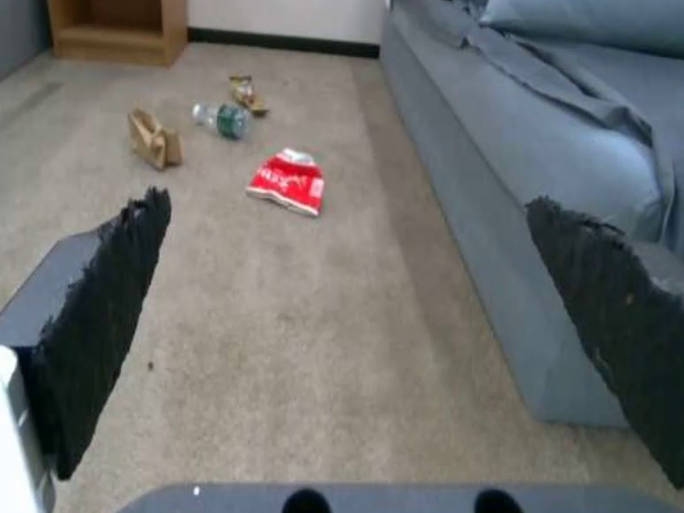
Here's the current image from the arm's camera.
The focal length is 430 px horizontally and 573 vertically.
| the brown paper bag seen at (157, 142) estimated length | 163 mm. |
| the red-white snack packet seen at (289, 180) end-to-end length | 152 mm. |
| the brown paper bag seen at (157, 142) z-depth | 966 mm. |
